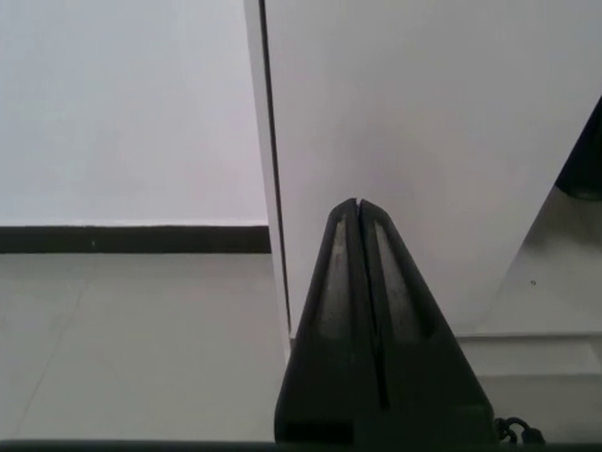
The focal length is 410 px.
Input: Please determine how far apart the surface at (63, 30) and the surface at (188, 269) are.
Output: Somewhere around 41.1 centimetres.
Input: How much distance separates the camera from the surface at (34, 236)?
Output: The depth is 77.3 centimetres.
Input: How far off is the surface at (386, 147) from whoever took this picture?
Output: About 30.1 centimetres.
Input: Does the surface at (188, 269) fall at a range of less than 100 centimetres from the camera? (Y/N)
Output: Y
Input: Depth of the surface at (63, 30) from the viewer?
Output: I'd say 52.5 centimetres.
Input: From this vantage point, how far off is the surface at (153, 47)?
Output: It's roughly 53.1 centimetres from the lens.
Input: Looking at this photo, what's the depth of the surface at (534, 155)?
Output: I'd estimate 30.9 centimetres.
